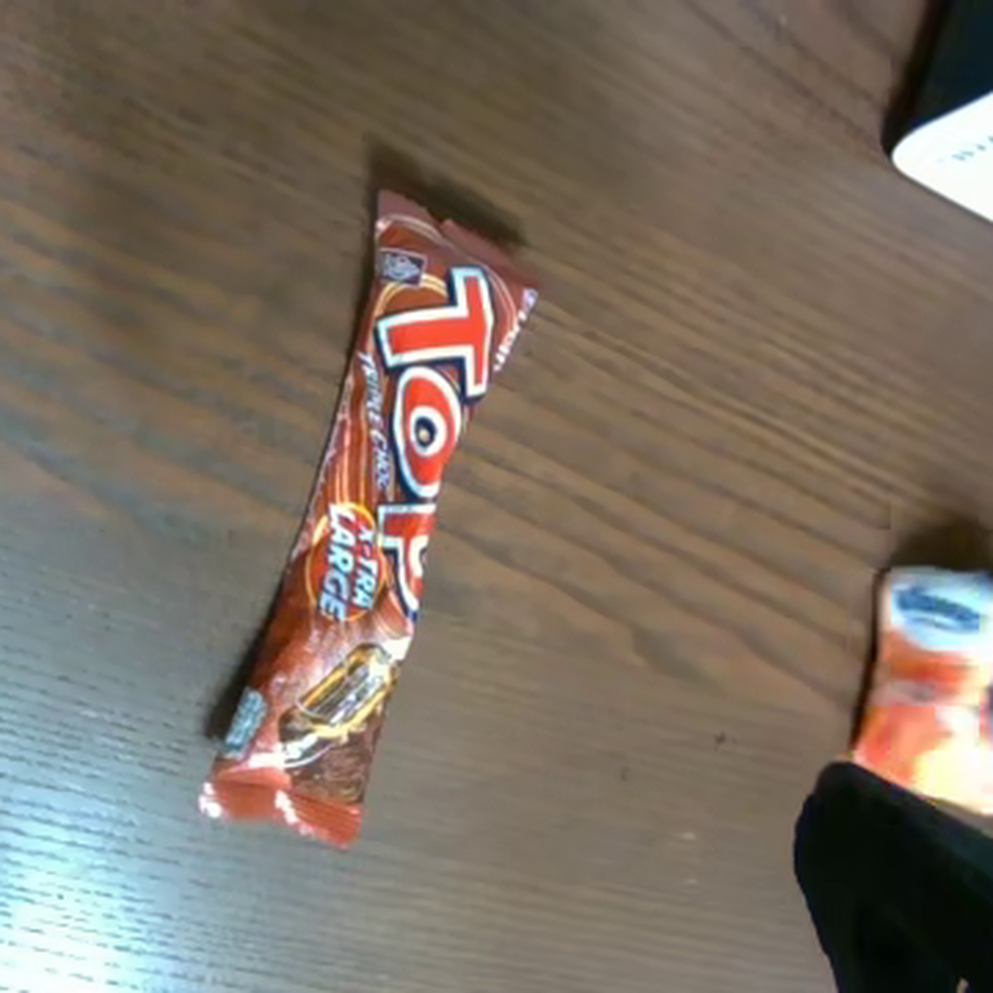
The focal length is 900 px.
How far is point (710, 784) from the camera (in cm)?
31.1
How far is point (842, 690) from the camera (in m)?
0.32
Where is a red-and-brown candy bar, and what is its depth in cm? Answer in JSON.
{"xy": [450, 302], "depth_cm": 22.4}
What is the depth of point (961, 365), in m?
0.32
